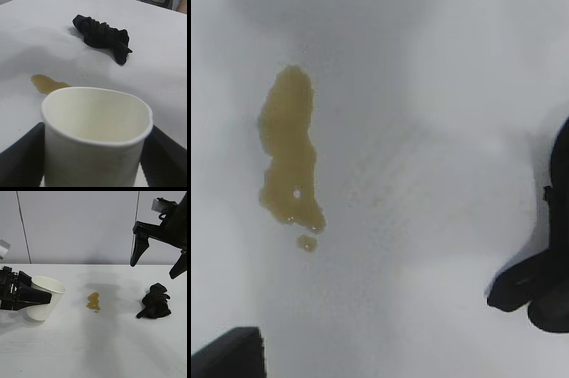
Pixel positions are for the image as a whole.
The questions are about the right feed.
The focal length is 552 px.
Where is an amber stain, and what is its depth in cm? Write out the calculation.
Pixel: (290, 153)
Edge pixels: (279, 72), (294, 224)
Size in pixels = √((294 - 279)² + (224 - 72)²) = 153 px
Actual size ≈ 7.6 cm
Distance from the camera = focal length × actual size / size in pixels = 552 × 7.6 / 153 = 27.4 cm
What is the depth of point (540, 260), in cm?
23.1
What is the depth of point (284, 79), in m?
0.277
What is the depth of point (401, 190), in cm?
26.6
